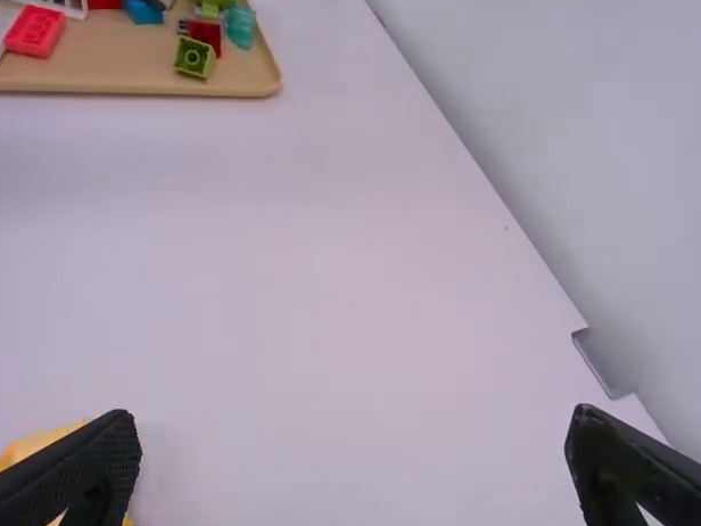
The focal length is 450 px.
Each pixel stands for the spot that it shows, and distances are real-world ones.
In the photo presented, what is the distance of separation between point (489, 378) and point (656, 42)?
303 millimetres

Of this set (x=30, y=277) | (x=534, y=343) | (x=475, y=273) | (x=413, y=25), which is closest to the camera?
(x=30, y=277)

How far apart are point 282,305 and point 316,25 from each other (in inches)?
17.30

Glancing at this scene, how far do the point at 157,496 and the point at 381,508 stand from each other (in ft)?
0.431

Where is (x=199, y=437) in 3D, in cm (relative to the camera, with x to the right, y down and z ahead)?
(-9.1, 10.5, 26.5)

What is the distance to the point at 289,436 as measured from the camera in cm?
28.1

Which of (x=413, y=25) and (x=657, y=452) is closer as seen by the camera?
(x=657, y=452)

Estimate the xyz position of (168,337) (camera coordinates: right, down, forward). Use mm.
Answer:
(-121, 50, 296)

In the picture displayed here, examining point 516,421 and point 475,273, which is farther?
point 475,273

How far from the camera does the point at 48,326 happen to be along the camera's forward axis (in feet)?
0.909

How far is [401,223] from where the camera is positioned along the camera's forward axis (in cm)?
42.4

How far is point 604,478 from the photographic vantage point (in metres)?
0.081

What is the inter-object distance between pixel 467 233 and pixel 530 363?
13.8cm

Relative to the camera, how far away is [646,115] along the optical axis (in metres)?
0.374

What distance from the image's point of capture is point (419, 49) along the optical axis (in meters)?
0.629

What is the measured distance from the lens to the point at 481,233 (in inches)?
17.79

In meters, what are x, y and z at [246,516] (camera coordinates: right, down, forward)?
(-0.059, 0.144, 0.249)

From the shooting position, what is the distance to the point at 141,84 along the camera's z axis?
41.5 centimetres

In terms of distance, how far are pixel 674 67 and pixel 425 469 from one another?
1.187ft

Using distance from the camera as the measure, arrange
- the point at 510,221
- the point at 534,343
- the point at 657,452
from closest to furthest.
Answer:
1. the point at 657,452
2. the point at 534,343
3. the point at 510,221

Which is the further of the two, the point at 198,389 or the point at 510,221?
the point at 510,221

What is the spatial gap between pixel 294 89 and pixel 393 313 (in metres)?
0.290

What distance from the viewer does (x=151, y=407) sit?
26.8 centimetres
